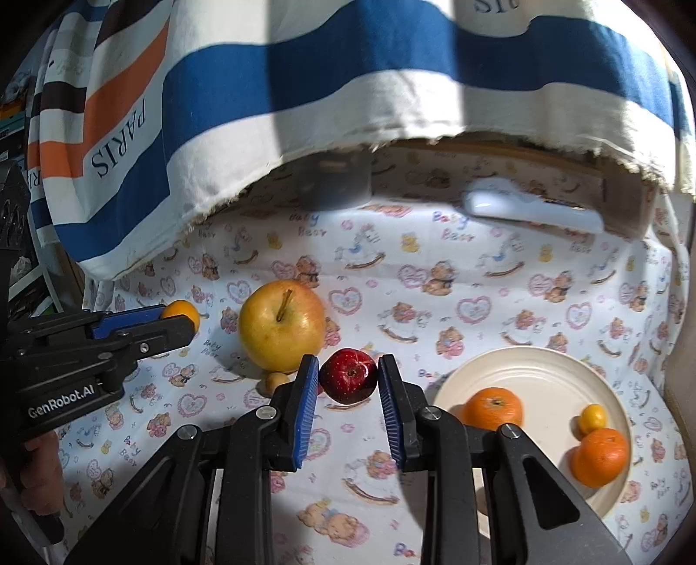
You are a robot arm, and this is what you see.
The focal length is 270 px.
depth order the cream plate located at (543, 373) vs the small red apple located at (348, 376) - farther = cream plate
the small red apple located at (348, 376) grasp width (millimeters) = 26
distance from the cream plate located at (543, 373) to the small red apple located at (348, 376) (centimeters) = 21.5
